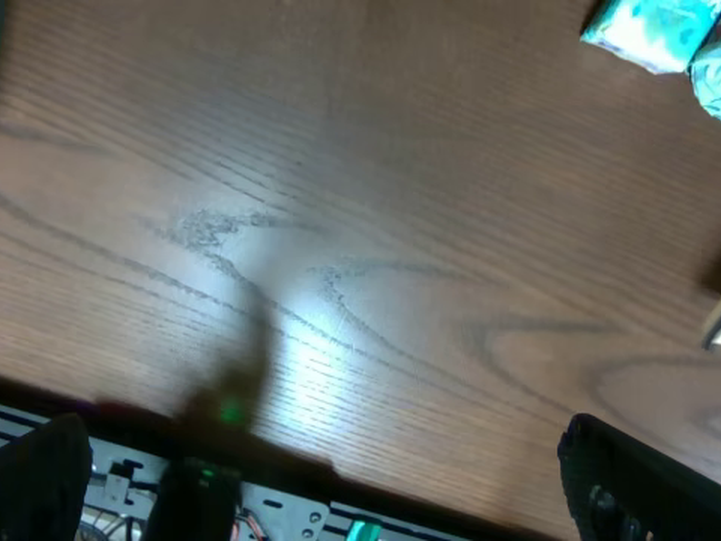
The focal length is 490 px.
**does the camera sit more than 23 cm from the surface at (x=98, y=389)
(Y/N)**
Y

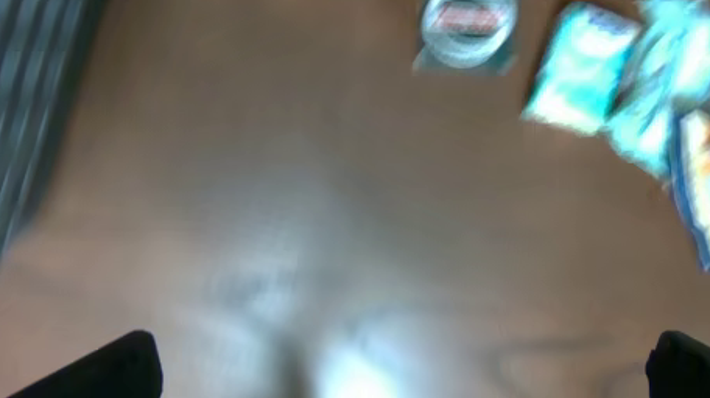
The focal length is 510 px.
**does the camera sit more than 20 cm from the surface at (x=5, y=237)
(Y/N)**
Y

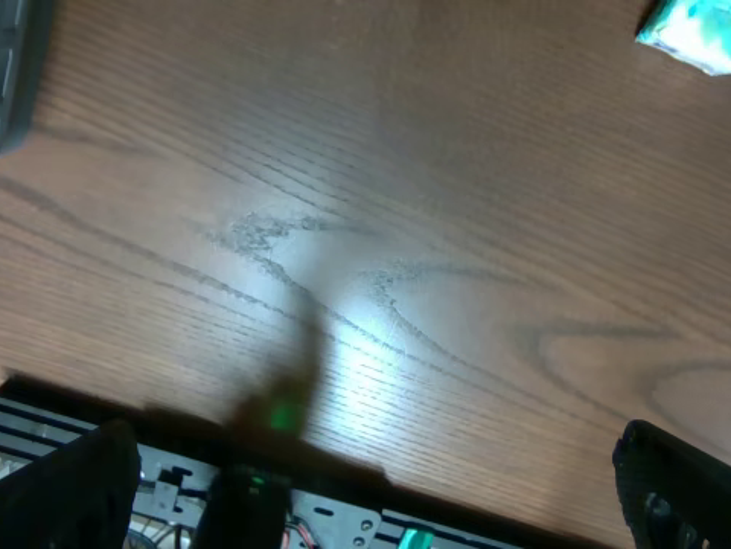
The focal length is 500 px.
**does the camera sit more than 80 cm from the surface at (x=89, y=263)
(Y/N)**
N

